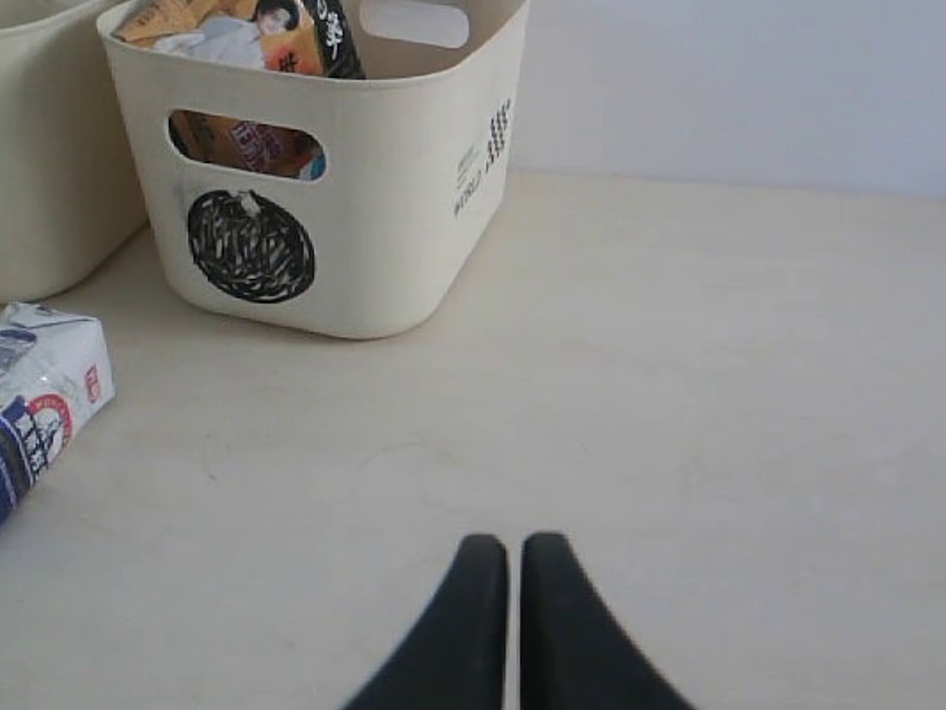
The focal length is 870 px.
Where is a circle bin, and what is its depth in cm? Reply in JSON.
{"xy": [52, 189], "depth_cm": 44.5}
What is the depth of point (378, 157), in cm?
39.3
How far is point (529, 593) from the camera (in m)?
0.10
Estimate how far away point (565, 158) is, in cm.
66.0
